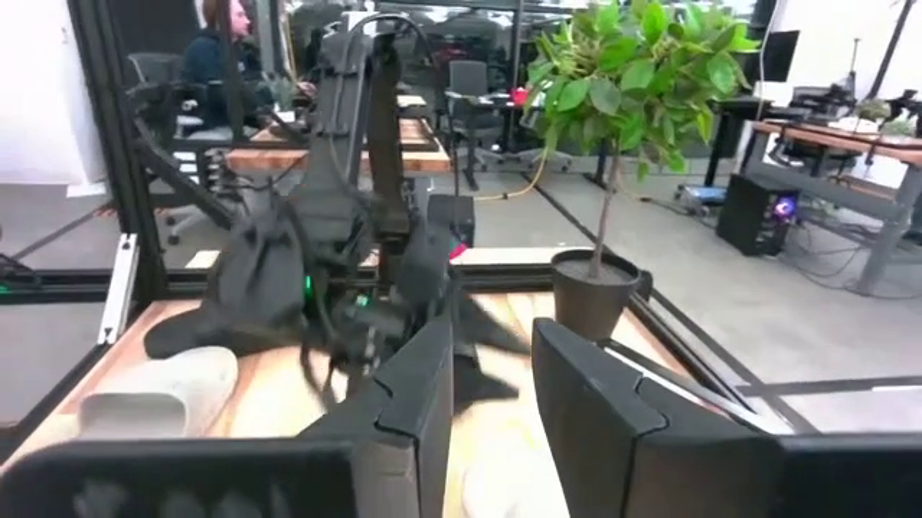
After turning the image 90 degrees clockwise, is the potted plant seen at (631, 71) above or below the light grey slide? Answer: Below.
Which side of the gripper, from the camera's view, would a correct description put the potted plant on, left or right? Answer: Right.
Calling sorted(objects, key=lambda o: o.y) on pixel coordinates with y pointing down, which is last, the light grey slide or the potted plant? Answer: The light grey slide.
Is 'go right' good advice for getting the gripper to the light grey slide, judging by the camera view? Answer: No.
